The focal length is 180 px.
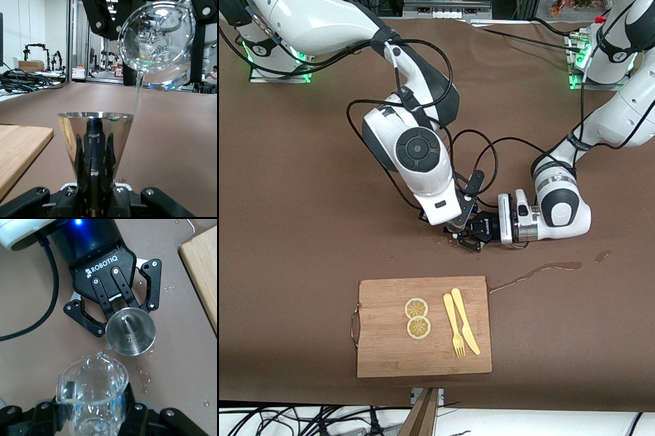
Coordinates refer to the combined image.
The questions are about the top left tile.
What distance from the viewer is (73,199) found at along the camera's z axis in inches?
4.09

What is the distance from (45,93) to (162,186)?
73.6cm

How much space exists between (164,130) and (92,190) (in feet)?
1.315

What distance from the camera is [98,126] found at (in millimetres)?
98

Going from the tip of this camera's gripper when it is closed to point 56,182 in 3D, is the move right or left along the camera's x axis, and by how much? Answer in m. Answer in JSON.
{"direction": "left", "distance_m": 0.061}

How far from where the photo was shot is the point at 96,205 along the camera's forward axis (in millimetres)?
104

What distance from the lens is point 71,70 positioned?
1326 millimetres

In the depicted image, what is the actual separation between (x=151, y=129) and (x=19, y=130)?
1.041ft

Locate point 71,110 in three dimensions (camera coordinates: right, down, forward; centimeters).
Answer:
(-12.3, 0.8, 58.6)

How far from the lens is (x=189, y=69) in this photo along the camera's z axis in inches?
7.14

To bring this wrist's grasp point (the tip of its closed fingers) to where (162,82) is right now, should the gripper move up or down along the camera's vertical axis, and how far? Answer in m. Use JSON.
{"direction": "up", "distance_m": 0.094}

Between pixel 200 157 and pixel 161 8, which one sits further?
pixel 200 157

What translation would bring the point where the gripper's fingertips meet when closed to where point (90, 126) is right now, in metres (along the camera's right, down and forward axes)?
(-0.001, -0.054, -0.066)

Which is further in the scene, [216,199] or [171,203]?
[216,199]

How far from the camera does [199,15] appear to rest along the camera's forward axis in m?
0.167

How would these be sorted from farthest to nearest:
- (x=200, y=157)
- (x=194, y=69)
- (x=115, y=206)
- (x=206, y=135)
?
(x=206, y=135)
(x=200, y=157)
(x=194, y=69)
(x=115, y=206)

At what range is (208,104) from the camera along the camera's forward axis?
89.4cm

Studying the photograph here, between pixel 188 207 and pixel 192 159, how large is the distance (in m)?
0.132

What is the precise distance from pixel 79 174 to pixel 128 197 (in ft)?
0.112

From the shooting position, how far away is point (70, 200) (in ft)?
0.337

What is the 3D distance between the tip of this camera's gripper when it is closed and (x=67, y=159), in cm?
14.4

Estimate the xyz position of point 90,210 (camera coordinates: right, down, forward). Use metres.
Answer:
(-0.011, 0.062, 0.105)

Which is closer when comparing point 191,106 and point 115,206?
point 115,206

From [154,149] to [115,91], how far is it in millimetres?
757

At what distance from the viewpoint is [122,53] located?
0.646 feet

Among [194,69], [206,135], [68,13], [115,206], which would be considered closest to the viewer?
[115,206]

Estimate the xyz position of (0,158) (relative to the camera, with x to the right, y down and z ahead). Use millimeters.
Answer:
(-156, 73, 252)
